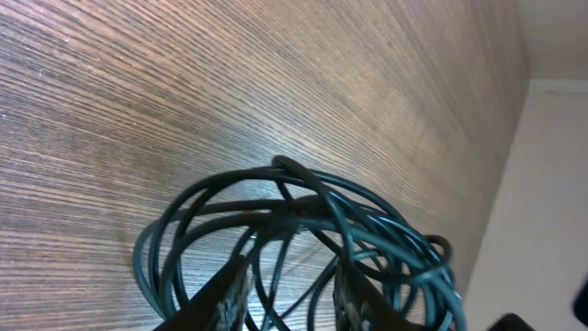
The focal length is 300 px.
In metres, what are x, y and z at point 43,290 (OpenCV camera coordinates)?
(-0.112, 0.055, 0.132)

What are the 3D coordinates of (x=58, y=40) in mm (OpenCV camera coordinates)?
(-96, -51, 119)

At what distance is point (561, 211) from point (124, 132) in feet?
2.598

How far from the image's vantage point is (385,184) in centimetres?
31.9

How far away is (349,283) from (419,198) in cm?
34.4

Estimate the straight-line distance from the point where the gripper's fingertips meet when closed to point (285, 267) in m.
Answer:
0.149

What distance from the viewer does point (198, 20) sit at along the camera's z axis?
15.5cm

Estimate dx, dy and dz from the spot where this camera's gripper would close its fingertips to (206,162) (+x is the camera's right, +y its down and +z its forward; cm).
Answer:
(-5.1, -3.6, 7.8)

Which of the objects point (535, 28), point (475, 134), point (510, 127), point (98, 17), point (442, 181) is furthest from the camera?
point (510, 127)

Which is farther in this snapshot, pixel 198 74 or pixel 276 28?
pixel 276 28

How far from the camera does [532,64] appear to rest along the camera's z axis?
2.101ft

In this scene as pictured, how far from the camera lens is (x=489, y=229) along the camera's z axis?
677mm

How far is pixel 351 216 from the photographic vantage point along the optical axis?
103 mm

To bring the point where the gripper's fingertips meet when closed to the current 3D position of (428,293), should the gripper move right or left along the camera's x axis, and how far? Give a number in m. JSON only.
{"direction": "right", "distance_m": 0.050}

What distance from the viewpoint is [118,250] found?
0.492ft

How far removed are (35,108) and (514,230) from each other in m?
0.807

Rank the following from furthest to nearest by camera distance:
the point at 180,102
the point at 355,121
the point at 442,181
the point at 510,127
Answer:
the point at 510,127
the point at 442,181
the point at 355,121
the point at 180,102

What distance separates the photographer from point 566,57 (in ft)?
1.945

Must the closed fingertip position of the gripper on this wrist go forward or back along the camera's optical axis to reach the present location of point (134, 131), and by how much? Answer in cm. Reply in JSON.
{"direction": "forward", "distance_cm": 4.9}

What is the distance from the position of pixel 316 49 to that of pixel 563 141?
2.304 feet

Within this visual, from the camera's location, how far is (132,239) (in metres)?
0.154

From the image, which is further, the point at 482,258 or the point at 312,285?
the point at 482,258

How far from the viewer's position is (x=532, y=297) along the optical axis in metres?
0.601

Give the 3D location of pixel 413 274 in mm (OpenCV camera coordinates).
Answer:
(42, 38, 104)

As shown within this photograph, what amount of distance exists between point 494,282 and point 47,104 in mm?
802

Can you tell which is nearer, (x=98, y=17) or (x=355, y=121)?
(x=98, y=17)

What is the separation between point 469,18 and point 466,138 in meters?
0.172
